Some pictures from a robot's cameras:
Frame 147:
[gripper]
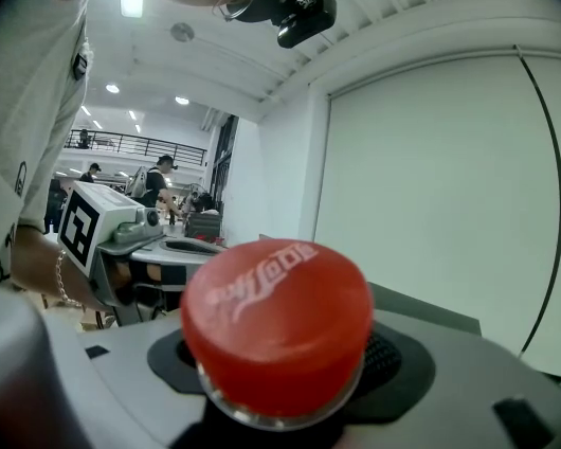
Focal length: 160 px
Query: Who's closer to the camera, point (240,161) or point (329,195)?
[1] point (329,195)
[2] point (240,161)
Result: 1
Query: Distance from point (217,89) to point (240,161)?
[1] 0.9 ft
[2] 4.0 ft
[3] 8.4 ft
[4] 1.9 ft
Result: 2
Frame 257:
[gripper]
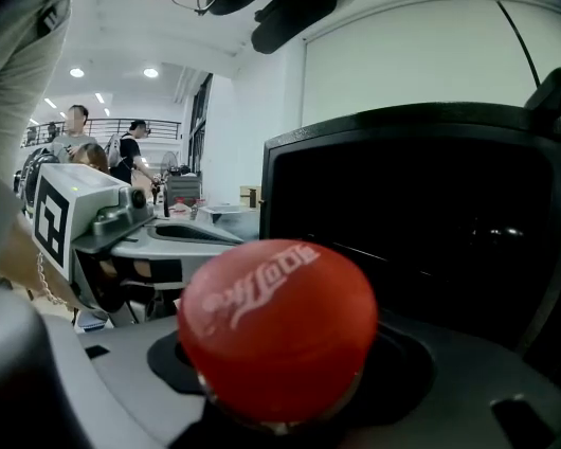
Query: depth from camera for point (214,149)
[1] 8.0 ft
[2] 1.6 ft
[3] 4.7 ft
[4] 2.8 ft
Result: 1
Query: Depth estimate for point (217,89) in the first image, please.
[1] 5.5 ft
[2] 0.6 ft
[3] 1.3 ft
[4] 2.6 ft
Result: 1
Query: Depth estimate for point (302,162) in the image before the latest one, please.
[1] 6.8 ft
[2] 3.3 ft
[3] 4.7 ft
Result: 3
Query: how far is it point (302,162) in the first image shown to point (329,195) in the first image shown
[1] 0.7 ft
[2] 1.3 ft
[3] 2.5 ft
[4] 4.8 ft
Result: 2
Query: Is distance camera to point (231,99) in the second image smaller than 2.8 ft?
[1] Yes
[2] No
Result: 2
